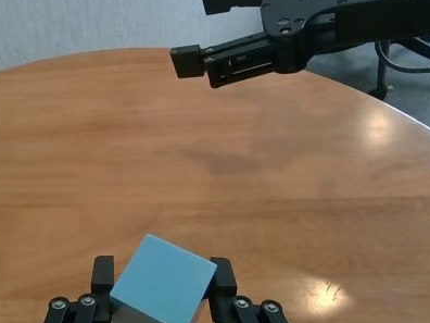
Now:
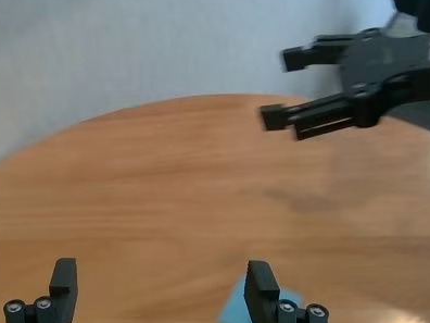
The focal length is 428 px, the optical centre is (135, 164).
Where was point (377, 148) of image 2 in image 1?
[304, 106]
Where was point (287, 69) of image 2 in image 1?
[206, 11]
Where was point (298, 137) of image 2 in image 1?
[212, 83]
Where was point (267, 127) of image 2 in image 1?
[179, 73]
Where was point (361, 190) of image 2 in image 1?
[285, 150]
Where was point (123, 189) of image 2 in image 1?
[26, 150]
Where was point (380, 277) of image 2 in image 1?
[301, 243]
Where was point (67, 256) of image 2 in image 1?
out of view
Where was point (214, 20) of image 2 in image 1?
out of view
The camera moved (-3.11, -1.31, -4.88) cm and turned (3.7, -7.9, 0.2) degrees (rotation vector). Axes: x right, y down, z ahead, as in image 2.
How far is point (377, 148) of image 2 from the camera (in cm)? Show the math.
Same point in image 1: (304, 106)
Lens distortion: small
Without the rotation = (304, 106) rotated by (-3.7, 7.9, -0.2) degrees = (375, 130)
Shift in y = 130 - 148 = -18 px
Pixels from centre = 130 - 164 = -34 px
Depth = (focal length · move down - pixels from centre · move ahead) / shift = (428 · (-1.31) - (-34) · (-4.88)) / (-18) = (-560.68 - 165.92) / (-18) = -726.6 / (-18) = 40.4 cm
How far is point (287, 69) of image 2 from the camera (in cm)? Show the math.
Same point in image 1: (206, 11)
Lens distortion: small
Without the rotation = (206, 11) rotated by (-3.7, 7.9, -0.2) degrees = (266, 37)
Shift in y = 37 - 69 = -32 px
Pixels from centre = 37 - 164 = -127 px
Depth = (focal length · move down - pixels from centre · move ahead) / shift = (428 · (-1.31) - (-127) · (-4.88)) / (-32) = (-560.68 - 619.76) / (-32) = -1180.44 / (-32) = 36.9 cm
